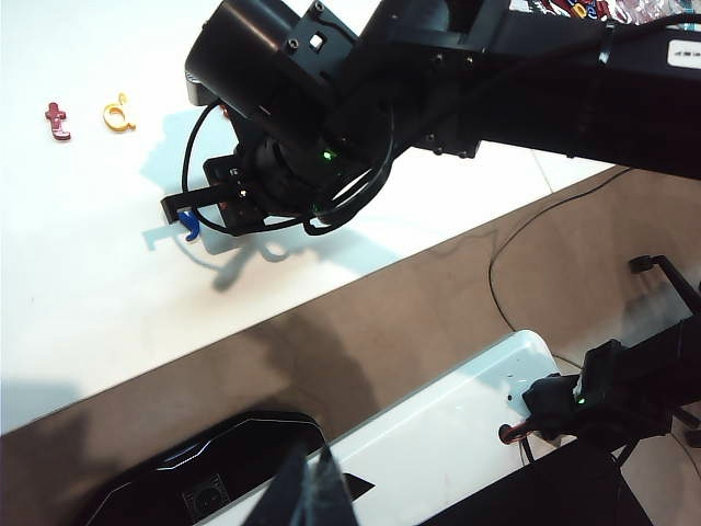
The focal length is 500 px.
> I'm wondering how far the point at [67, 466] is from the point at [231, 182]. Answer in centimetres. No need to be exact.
90 cm
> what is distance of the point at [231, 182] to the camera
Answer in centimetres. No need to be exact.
35 cm
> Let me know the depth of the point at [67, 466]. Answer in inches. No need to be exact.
38 in
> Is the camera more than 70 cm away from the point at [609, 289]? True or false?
true
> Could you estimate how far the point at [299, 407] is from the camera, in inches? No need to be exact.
46 in
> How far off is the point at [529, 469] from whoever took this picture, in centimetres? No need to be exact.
51 cm
